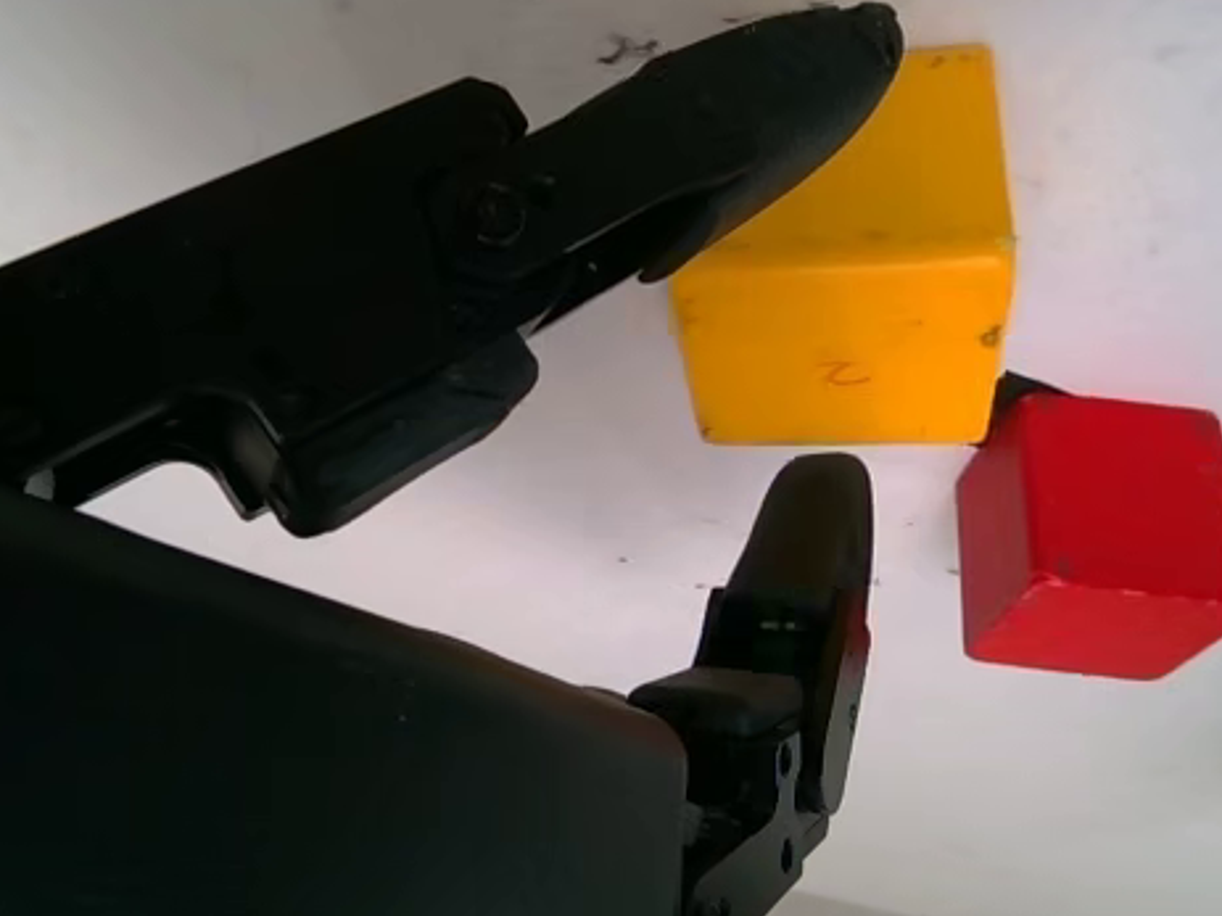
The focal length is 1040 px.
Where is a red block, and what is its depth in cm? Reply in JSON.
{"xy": [1101, 539], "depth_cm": 21.6}
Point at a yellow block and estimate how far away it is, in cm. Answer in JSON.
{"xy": [843, 318], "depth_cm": 15.4}
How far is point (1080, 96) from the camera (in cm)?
16.8
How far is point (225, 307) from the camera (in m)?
0.078
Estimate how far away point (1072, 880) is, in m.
0.666
